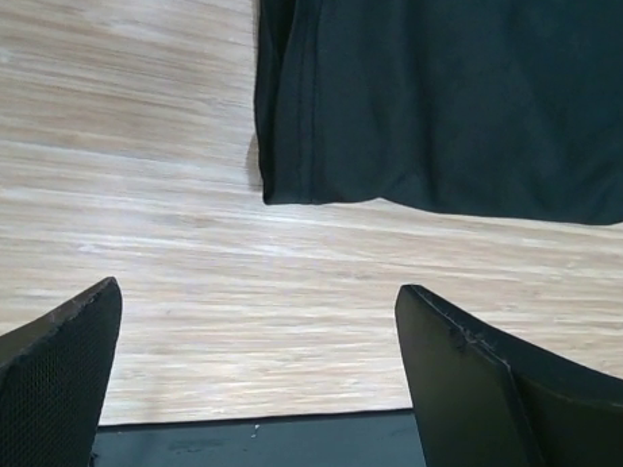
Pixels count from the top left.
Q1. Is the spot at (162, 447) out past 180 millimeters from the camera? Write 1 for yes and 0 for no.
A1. 1

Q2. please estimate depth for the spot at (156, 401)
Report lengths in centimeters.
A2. Looks like 26.2 centimeters.

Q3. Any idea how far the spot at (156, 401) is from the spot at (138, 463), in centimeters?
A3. Roughly 3.9 centimeters.

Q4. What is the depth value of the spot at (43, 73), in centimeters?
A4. It's roughly 18.2 centimeters from the lens.

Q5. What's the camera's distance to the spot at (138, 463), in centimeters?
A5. It's 27.2 centimeters away.

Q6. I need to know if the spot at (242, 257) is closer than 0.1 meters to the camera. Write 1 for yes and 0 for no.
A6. 0

